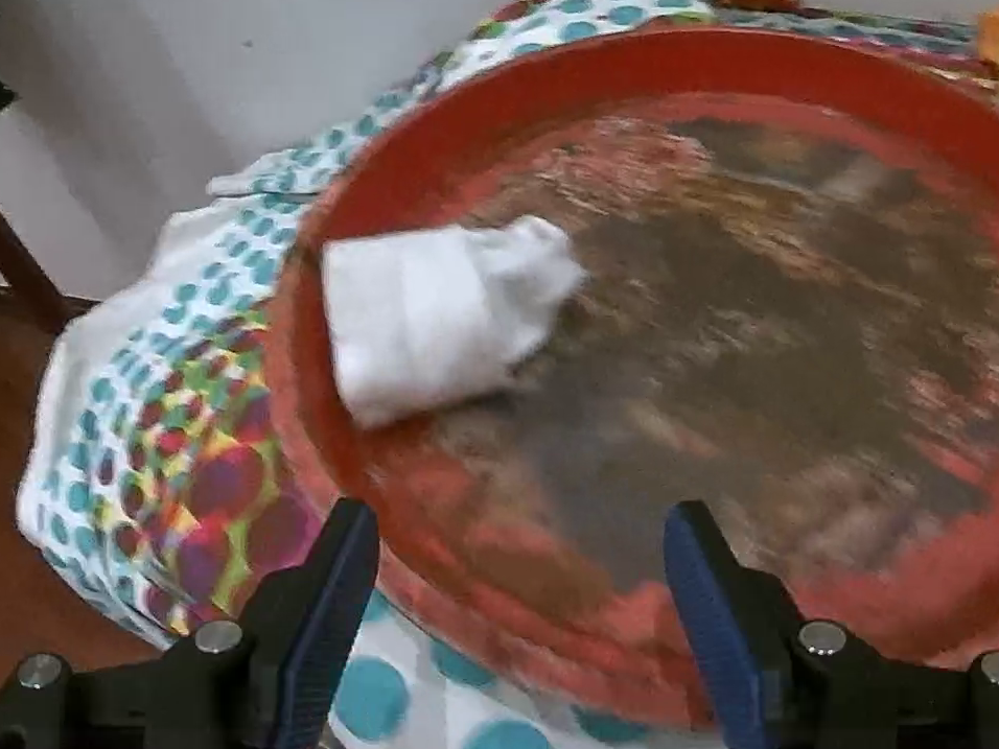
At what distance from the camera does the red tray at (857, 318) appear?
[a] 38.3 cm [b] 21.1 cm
b
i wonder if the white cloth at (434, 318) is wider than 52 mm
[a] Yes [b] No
a
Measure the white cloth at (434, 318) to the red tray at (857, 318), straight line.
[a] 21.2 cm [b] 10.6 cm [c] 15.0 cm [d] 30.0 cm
c
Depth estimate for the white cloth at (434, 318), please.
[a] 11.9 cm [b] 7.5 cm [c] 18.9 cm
c
